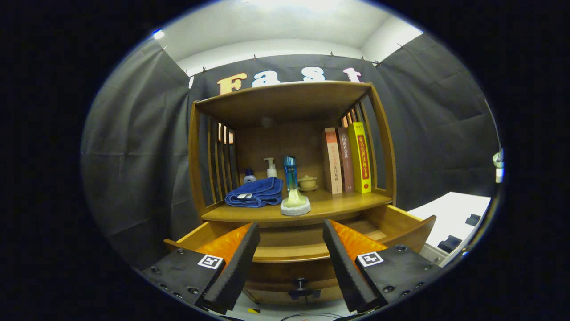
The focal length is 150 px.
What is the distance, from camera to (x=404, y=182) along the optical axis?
906 millimetres

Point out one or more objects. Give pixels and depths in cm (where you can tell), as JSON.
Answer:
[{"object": "lidded cup", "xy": [307, 182], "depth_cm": 62.3}, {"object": "countertop", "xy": [347, 201], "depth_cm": 40.8}, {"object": "brush", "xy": [294, 203], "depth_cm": 35.1}, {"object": "small blue-capped bottle", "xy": [249, 176], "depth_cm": 66.5}, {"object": "white pump bottle", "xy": [270, 168], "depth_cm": 68.1}, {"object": "white table", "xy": [447, 211]}]

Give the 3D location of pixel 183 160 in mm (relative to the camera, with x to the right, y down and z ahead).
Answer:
(-832, -55, 922)

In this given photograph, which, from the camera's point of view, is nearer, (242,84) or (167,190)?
(167,190)

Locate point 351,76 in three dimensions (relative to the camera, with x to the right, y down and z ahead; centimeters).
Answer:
(54.2, -90.2, 96.2)

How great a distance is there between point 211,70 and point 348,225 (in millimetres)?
1786

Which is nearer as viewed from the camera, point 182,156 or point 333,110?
point 333,110

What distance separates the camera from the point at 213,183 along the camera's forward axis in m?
0.47

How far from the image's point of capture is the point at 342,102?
496mm

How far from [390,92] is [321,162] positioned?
1.15 m

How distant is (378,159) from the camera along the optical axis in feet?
2.83

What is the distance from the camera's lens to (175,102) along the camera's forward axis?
2.903ft

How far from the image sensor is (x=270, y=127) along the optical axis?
72.5 centimetres

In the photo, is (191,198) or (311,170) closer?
(311,170)

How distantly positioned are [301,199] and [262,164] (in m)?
0.40

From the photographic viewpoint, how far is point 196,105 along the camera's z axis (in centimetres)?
39.1

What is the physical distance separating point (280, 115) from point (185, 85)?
1.29 metres

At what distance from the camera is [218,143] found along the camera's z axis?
53.1 centimetres
